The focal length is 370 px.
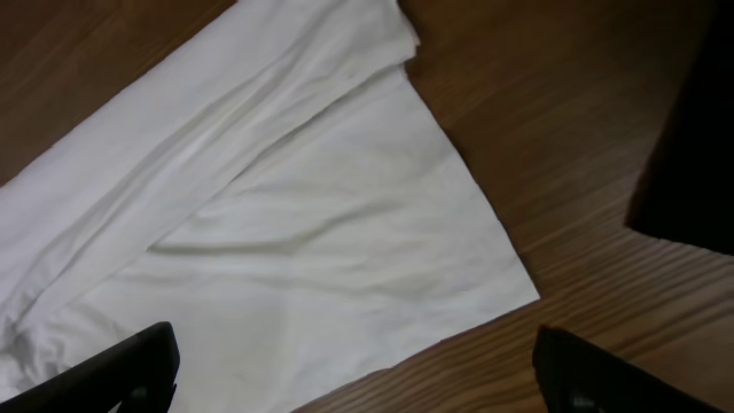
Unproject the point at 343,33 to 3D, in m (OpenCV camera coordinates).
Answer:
(-0.015, -0.126, 0.273)

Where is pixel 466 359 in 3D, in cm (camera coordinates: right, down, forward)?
(9.4, 14.1, 33.8)

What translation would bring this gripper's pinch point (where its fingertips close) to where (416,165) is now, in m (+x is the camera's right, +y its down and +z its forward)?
(0.043, -0.066, 0.201)

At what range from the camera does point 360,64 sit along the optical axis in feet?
0.90

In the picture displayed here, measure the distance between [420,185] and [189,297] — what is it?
236mm

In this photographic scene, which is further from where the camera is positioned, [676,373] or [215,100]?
[676,373]

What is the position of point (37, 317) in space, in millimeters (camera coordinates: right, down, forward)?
(-325, 111, 367)

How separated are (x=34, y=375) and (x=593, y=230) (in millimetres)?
560

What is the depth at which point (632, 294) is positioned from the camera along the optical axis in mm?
310

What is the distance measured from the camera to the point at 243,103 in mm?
295

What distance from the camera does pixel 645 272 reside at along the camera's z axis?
30.4 cm

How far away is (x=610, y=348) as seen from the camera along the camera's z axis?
324mm

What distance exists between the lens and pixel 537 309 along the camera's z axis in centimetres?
32.0

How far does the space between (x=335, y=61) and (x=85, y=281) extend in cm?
31.1

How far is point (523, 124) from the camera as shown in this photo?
28.2cm

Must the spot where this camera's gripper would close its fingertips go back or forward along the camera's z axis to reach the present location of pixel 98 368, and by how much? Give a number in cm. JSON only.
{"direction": "back", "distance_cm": 2.8}

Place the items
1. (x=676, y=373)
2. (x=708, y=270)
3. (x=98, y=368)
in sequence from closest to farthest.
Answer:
(x=98, y=368), (x=708, y=270), (x=676, y=373)

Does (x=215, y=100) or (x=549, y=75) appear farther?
(x=215, y=100)

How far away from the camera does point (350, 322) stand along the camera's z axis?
1.107ft

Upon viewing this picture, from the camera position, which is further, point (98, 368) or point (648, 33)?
point (648, 33)

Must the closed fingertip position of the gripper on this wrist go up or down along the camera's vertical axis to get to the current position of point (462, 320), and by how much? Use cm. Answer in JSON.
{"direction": "down", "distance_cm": 6.6}

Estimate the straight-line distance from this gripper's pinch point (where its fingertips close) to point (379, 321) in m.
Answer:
0.25

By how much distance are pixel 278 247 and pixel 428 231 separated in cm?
13.0

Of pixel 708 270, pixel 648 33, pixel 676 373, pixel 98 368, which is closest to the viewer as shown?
pixel 98 368

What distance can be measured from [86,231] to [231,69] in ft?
0.66

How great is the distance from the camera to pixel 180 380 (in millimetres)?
371

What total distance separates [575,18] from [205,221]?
32.9 centimetres
